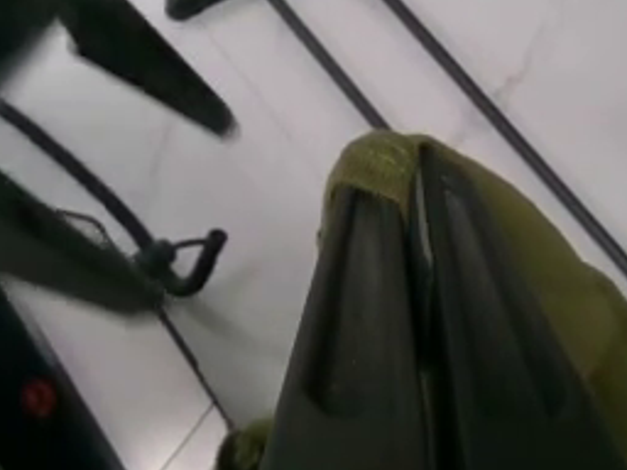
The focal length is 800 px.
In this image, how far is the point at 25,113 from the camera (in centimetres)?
107.1

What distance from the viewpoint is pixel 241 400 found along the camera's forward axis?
944 millimetres

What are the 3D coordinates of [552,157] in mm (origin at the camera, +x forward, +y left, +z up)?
(1085, -332, 108)

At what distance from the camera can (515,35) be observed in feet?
3.799

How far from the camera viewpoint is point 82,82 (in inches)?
42.89

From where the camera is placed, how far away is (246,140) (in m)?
1.068

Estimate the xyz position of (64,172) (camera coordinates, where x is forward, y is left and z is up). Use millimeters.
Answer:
(1041, 323, 83)

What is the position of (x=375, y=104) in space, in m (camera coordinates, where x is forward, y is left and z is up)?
(1.102, -0.089, 0.185)

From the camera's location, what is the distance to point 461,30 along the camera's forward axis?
1.157m

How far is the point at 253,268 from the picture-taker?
3.303ft

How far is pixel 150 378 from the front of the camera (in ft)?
2.328

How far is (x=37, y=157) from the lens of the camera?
1.046 meters

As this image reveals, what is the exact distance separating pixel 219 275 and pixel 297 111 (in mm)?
259
